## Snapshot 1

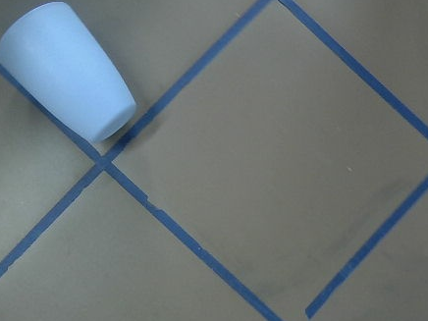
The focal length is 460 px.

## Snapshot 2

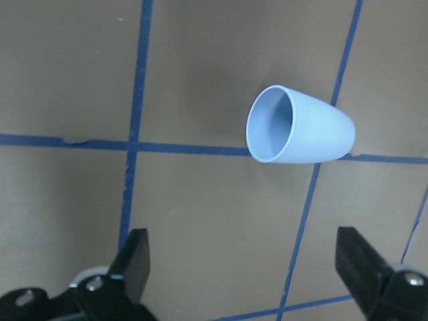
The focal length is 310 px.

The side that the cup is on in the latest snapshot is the right.
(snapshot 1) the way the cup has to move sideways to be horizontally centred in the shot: right.
